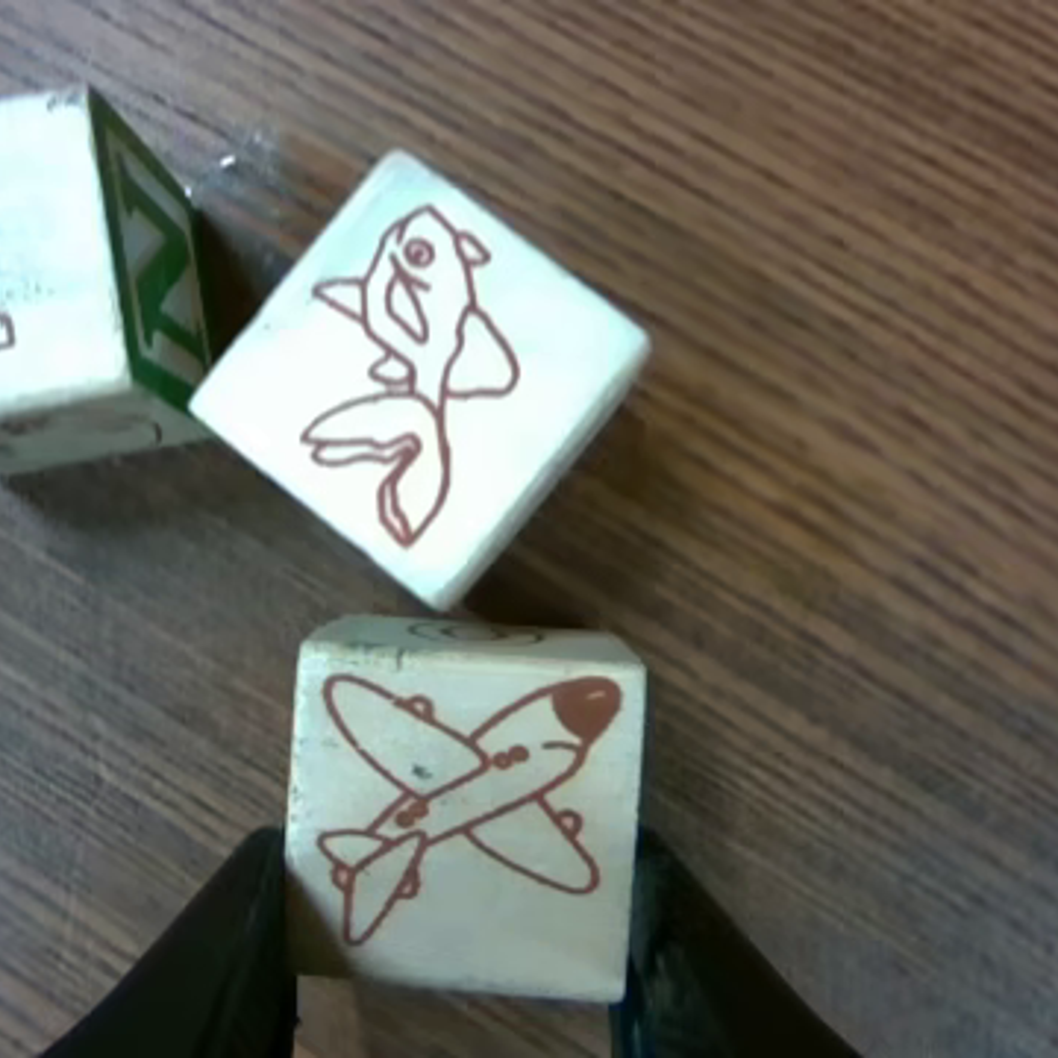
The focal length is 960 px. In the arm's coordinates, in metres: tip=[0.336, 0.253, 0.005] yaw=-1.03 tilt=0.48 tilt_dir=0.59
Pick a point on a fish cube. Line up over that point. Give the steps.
Fish cube: pixel (418, 383)
Spot straight below the gripper: (456, 875)
Offset right in the picture ≈ -0.004 m
Offset up in the picture ≈ 0.046 m
Picture right, in the arm's axes = (cos(yaw), sin(yaw)) = (cos(-1.03), sin(-1.03)) = (0.515, -0.857)
Picture up, in the arm's axes = (-sin(yaw), cos(yaw)) = (0.857, 0.515)
Move = offset right * picture right + offset up * picture up = -0.004 * (0.515, -0.857) + 0.046 * (0.857, 0.515) = (0.037, 0.027) m
Goal = tip + move = (0.336, 0.253) + (0.037, 0.027) = (0.373, 0.280) m
Distance to move = sqrt(0.037^2 + 0.027^2) = 0.046 m
Lined up already (within 0.02 m)? 0.046 >= 0.02, so no
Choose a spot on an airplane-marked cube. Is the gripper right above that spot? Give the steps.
Airplane-marked cube: pixel (471, 721)
Spot straight below the gripper: (456, 875)
Offset right in the picture ≈ 0.002 m
Offset up in the picture ≈ 0.016 m
Picture right, in the arm's axes = (cos(yaw), sin(yaw)) = (cos(-1.03), sin(-1.03)) = (0.515, -0.857)
Picture up, in the arm's axes = (-sin(yaw), cos(yaw)) = (0.857, 0.515)
Move = offset right * picture right + offset up * picture up = 0.002 * (0.515, -0.857) + 0.016 * (0.857, 0.515) = (0.015, 0.007) m
Goal = tip + move = (0.336, 0.253) + (0.015, 0.007) = (0.351, 0.260) m
Distance to move = sqrt(0.015^2 + 0.007^2) = 0.017 m
Lined up (within 0.02 m)? 0.017 < 0.02, so yes
